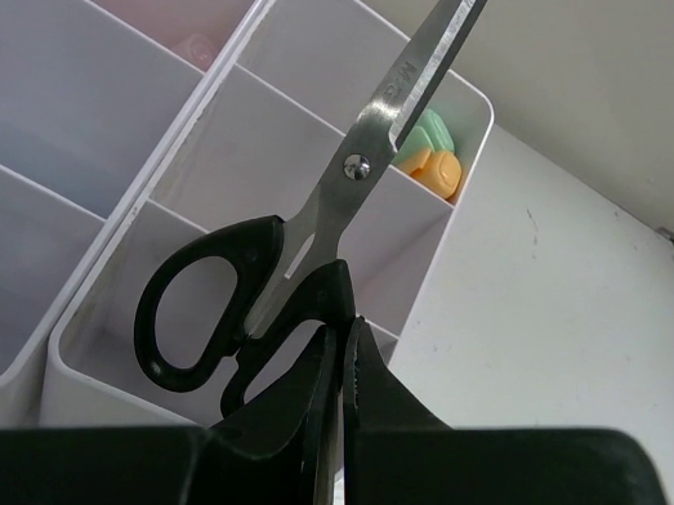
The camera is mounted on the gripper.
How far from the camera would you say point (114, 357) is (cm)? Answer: 21cm
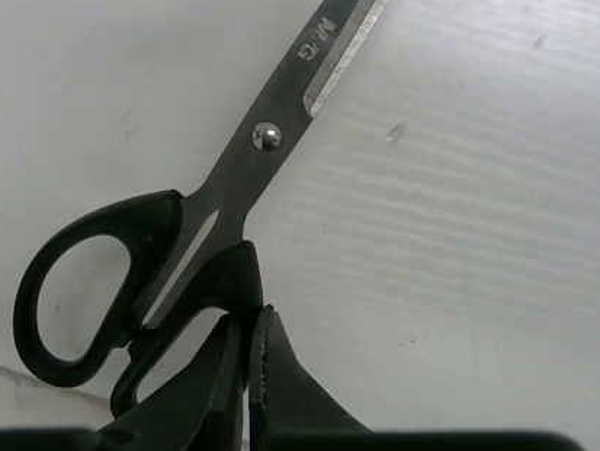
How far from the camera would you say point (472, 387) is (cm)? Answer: 19cm
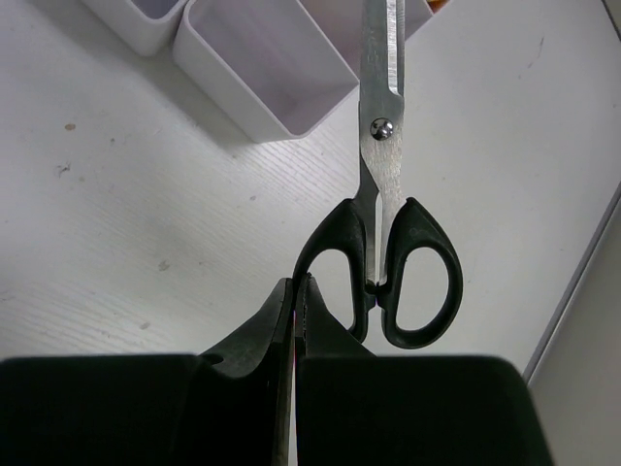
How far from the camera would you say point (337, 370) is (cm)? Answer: 3cm
